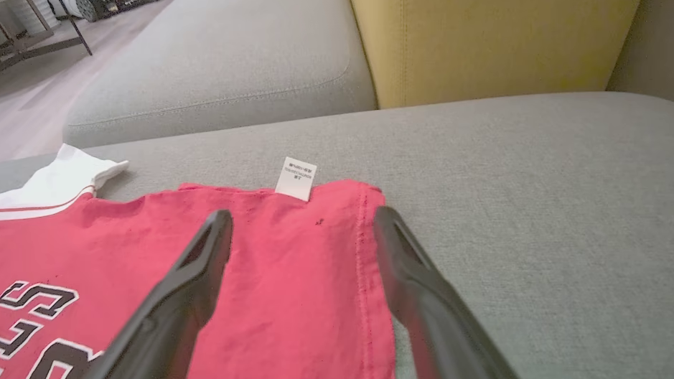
pixel [384, 319] camera range	7.9 inches
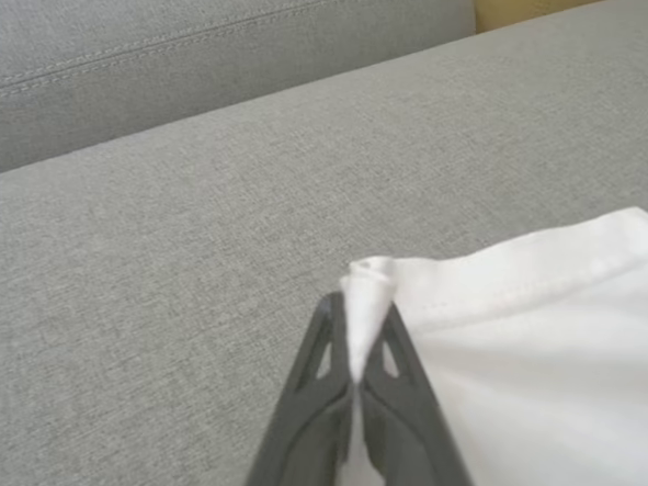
pixel [525, 135] camera range	10.5 inches
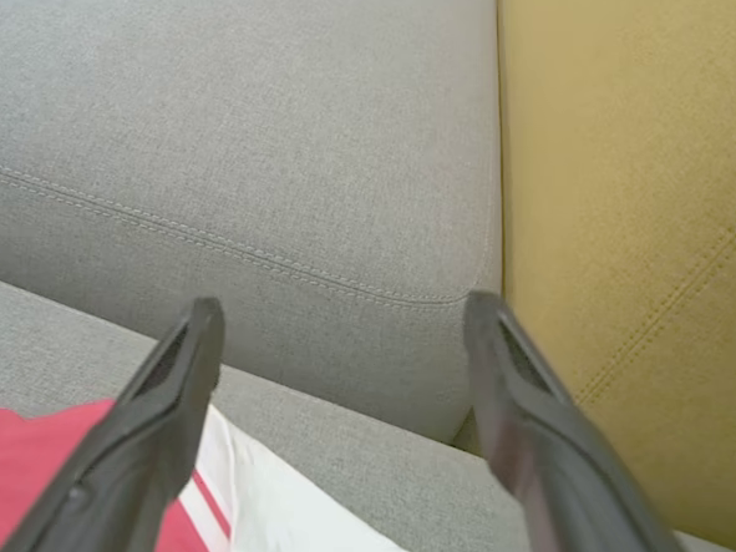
pixel [283, 80] camera range	20.5 inches
